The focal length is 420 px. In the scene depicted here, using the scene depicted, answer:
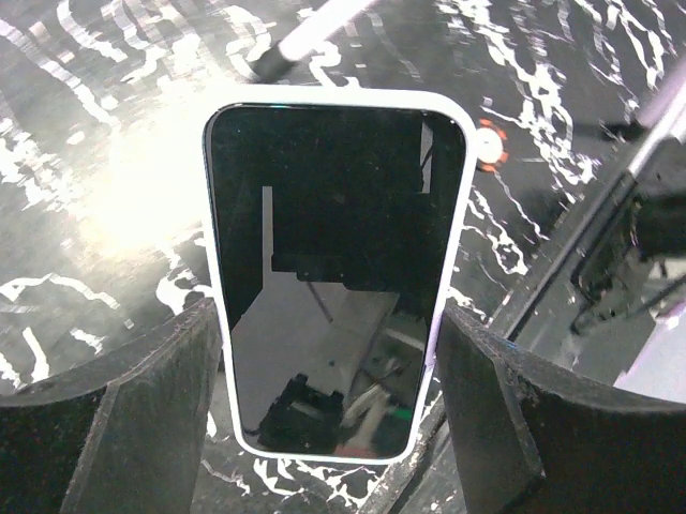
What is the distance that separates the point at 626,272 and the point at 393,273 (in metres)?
0.359

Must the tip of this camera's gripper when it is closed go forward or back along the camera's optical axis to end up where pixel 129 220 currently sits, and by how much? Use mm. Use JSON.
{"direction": "forward", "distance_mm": 86}

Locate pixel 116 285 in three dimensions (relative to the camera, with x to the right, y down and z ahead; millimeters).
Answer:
(-122, 14, 233)

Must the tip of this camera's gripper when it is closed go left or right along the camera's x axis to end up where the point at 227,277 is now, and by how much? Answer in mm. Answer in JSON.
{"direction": "left", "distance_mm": 32}

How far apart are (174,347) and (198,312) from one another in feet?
0.099

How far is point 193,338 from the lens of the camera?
11.2cm

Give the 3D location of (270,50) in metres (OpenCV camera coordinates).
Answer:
(-0.038, -0.125, 0.248)

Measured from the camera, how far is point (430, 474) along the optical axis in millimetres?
316

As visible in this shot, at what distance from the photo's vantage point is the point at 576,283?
0.369m

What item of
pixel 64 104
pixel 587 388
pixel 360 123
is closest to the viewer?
pixel 587 388

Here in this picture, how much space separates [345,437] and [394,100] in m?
0.125

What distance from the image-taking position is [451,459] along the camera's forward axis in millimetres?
322

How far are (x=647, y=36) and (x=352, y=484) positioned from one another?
1.608ft

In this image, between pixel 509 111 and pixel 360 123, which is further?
pixel 509 111

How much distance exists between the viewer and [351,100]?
0.101 metres

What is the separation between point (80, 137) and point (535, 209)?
0.332 m

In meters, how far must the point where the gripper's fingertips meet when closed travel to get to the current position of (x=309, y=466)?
0.173

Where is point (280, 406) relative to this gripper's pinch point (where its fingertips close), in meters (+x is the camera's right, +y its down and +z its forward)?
(-0.019, 0.037, 0.008)

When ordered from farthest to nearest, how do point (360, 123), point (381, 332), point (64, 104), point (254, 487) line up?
point (254, 487) > point (64, 104) > point (381, 332) > point (360, 123)

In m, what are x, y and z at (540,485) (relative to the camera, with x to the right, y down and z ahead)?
(0.036, 0.039, 0.072)

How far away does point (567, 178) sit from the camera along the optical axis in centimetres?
36.5

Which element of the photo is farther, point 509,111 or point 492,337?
point 509,111

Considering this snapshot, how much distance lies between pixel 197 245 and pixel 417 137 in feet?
0.584

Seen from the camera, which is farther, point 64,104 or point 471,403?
point 64,104

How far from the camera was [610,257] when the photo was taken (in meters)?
0.379

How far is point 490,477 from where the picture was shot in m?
0.094

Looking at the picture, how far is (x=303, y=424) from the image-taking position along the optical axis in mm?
161
